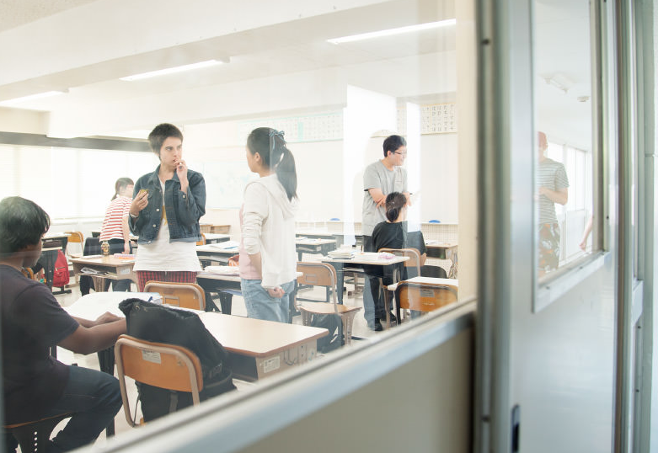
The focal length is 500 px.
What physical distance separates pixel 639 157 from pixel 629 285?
24.2 inches

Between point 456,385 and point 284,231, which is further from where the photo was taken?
point 284,231

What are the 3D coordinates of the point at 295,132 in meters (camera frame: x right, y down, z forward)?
(-0.46, -1.30, 6.90)

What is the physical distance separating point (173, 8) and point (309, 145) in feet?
10.7

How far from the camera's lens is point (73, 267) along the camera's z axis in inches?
84.4

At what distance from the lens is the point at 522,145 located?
2.50 feet

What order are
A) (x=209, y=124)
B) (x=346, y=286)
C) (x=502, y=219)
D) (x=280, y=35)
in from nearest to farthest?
1. (x=502, y=219)
2. (x=280, y=35)
3. (x=346, y=286)
4. (x=209, y=124)

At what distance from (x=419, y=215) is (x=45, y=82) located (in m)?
3.30

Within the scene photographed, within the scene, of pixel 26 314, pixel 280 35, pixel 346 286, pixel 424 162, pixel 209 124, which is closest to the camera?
pixel 26 314

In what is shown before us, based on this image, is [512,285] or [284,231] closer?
[512,285]

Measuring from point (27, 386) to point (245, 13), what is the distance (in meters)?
2.89

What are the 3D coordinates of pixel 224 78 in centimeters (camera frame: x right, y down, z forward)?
(-135, -192, 652)

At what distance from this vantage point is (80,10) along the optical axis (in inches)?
153

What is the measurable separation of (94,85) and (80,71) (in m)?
1.34

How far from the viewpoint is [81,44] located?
4.28 metres

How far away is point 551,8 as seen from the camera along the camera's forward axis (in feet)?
3.32

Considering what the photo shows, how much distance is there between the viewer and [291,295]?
2758 millimetres

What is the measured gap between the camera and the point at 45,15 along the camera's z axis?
3.46 meters

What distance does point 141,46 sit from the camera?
13.3 ft

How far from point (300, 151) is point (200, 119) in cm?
149

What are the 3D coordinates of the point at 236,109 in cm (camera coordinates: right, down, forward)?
(-123, -156, 667)

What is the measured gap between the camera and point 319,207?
6.90 m

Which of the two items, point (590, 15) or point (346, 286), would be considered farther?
point (346, 286)
